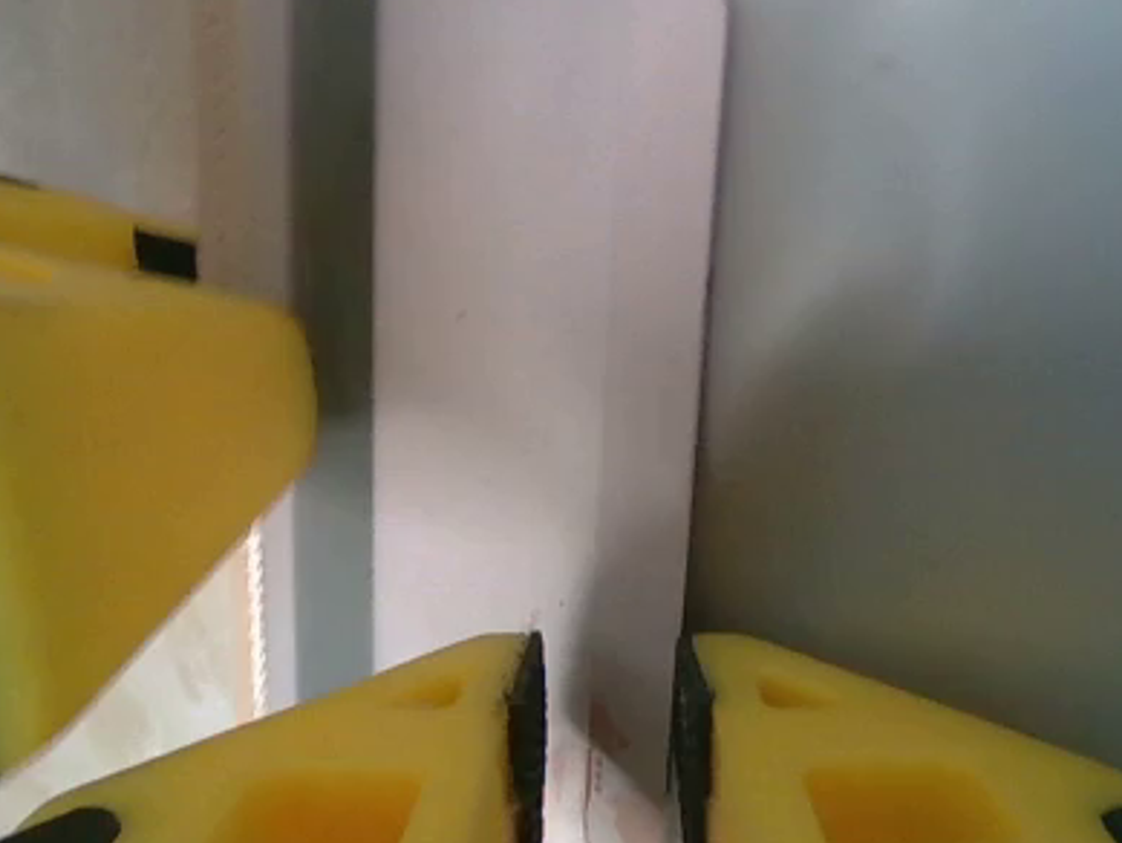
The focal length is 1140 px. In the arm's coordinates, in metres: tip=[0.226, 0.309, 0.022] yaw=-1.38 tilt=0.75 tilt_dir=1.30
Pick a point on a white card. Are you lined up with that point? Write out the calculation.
White card: pixel (549, 278)
Spot straight below the gripper: (653, 665)
Gap right in the image ≈ -0.010 m
Gap up in the image ≈ 0.032 m
Image right, in the arm's axes = (cos(yaw), sin(yaw)) = (cos(-1.38), sin(-1.38)) = (0.190, -0.982)
Image up, in the arm's axes = (-sin(yaw), cos(yaw)) = (0.982, 0.190)
Move = gap right × image right + gap up × image up = -0.010 × (0.190, -0.982) + 0.032 × (0.982, 0.190) = (0.030, 0.016) m
Target = tip + move = (0.226, 0.309) + (0.030, 0.016) = (0.256, 0.325) m
Length of the move = √(0.030² + 0.016²) = 0.034 m
Lined up (within 0.02 m)? 0.034 ≥ 0.02, so no
